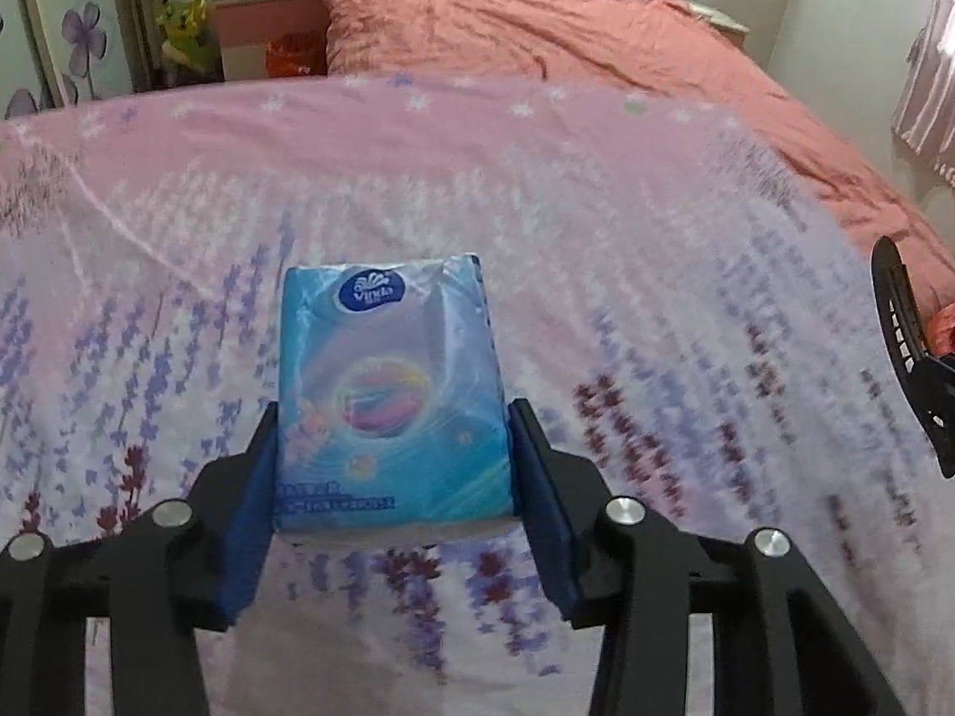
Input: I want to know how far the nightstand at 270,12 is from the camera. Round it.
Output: It's 165 cm away.
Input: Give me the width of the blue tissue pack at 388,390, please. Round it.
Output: Something like 5 cm.
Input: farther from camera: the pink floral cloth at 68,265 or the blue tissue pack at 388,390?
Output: My answer is the pink floral cloth.
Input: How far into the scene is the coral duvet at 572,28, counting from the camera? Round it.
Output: Roughly 135 cm.
